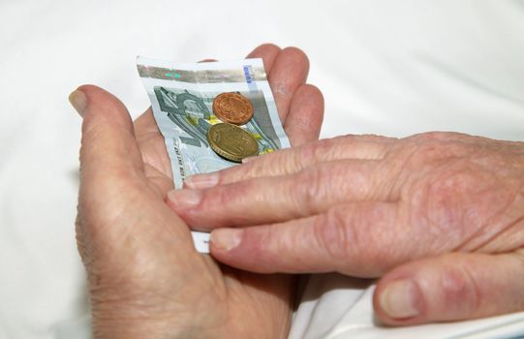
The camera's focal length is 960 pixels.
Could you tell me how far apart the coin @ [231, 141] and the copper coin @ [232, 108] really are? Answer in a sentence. They're about 2.8 cm apart.
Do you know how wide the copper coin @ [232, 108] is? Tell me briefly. About 1.7 cm, judging by the image.
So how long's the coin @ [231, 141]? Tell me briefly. Around 2.2 cm, longest side.
